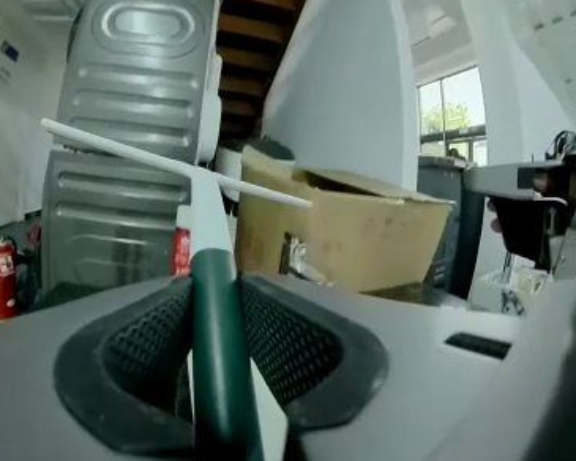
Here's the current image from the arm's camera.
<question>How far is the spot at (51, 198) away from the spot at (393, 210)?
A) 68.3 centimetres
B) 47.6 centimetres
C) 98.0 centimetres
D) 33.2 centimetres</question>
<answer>C</answer>
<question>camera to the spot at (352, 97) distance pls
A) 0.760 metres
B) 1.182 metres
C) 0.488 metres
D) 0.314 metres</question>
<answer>B</answer>
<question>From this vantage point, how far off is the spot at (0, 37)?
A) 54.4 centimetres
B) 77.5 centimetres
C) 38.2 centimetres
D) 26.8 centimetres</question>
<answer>A</answer>
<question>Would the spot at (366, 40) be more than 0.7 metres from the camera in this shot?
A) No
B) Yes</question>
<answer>B</answer>
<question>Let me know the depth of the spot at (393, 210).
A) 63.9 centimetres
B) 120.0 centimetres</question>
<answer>A</answer>
